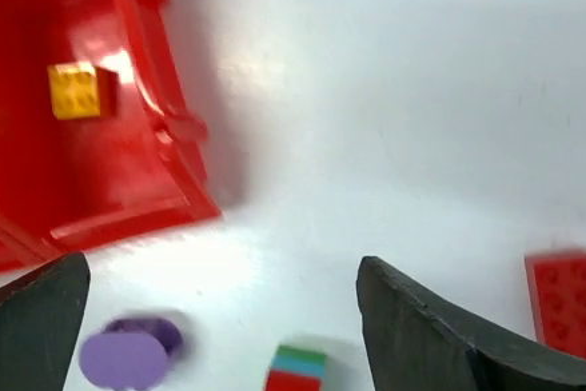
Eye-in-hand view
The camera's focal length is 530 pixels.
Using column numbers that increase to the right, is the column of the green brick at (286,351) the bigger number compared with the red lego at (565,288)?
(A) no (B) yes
(A)
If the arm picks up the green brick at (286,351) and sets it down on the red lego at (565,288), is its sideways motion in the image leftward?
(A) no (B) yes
(A)
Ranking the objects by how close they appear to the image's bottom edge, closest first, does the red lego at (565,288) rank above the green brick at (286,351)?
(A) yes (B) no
(B)
